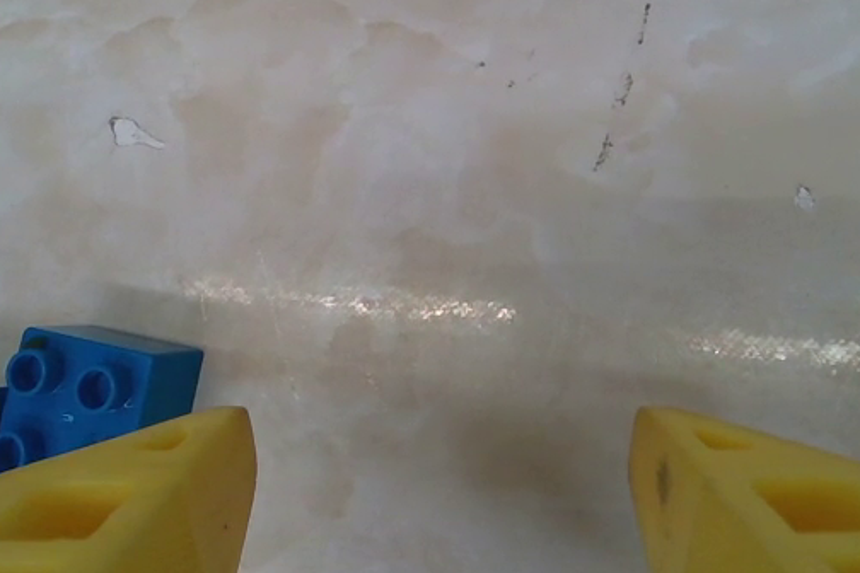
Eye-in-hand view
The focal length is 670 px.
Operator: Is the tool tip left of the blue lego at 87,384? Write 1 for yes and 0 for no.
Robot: 0
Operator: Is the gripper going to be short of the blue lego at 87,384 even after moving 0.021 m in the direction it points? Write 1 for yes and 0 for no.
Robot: 1
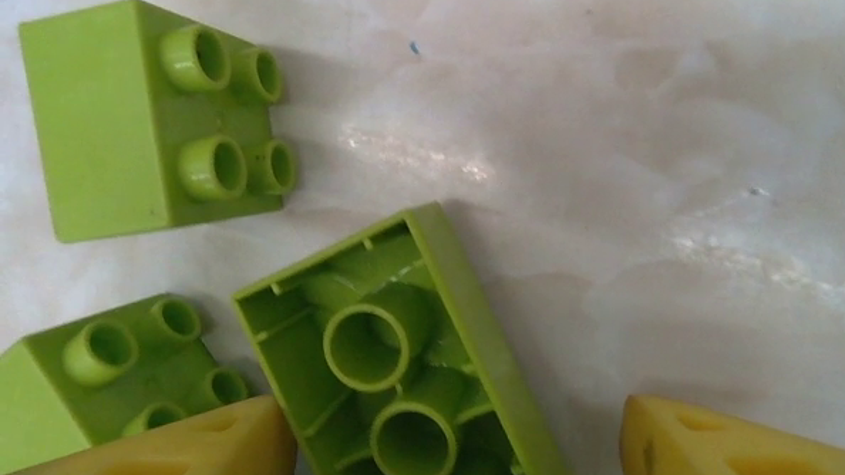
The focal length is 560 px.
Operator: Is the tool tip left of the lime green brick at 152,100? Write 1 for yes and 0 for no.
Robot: 0
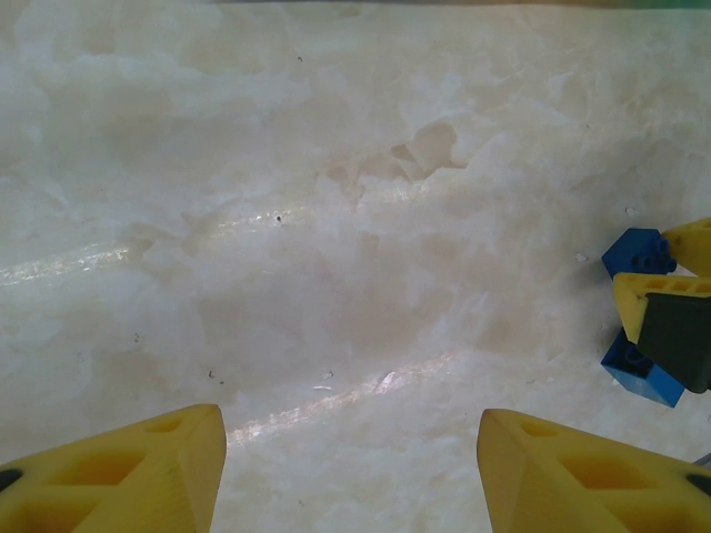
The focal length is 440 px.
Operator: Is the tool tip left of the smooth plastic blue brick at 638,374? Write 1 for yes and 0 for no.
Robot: 1
